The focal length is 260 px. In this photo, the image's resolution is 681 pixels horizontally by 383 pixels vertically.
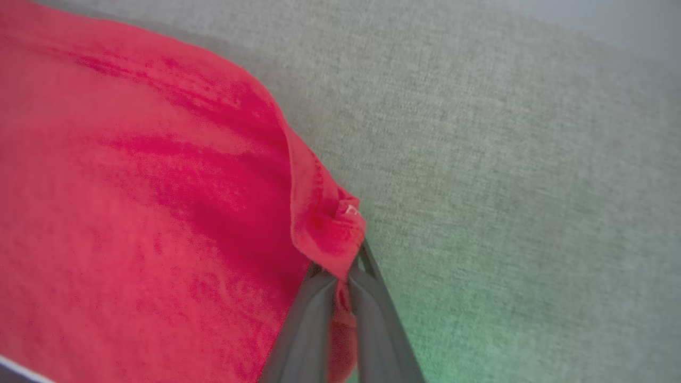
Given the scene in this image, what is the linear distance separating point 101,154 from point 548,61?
0.673 ft

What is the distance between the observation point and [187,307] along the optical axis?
10.5 cm

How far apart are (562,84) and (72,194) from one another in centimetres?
22.4

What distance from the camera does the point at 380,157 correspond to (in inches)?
4.62

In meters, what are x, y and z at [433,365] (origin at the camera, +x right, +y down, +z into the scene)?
(0.039, 0.073, 0.108)

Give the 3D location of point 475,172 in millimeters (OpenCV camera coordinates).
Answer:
(60, -8, 117)

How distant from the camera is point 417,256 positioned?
0.11m

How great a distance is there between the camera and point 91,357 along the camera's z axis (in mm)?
100

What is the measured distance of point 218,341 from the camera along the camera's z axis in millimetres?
103

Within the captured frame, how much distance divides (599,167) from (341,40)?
13.2 centimetres

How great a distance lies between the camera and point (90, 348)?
100 mm

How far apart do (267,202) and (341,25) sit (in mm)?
89

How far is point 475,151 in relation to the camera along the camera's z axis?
118 mm

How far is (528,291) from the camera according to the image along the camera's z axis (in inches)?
4.30

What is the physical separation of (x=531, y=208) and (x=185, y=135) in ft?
0.50

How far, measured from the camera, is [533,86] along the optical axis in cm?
12.1

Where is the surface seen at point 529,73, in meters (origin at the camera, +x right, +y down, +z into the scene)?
(0.089, -0.055, 0.122)

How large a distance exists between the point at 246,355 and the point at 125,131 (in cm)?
10.4
